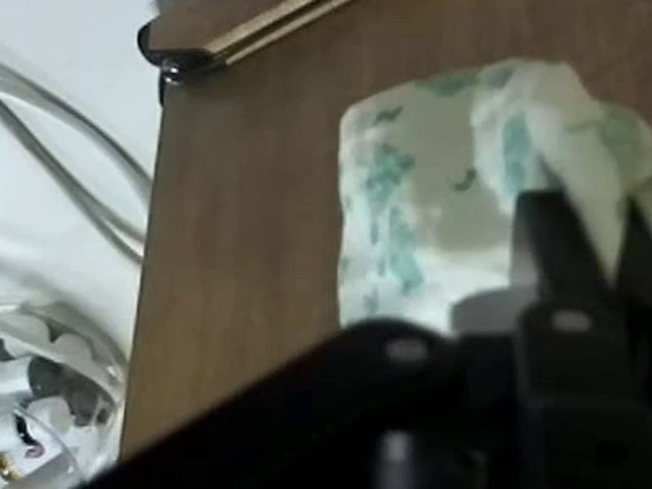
**Question:** For this image, is the camera closer to the spot at 75,158 or not, when compared with the cloth at 422,212?
**Answer:** no

**Question:** Need depth of the spot at 57,234 from the camera.
**Answer:** 633 mm

**Question:** Given 390 mm, is the spot at 7,26 nearer the camera than that?
**Answer:** no

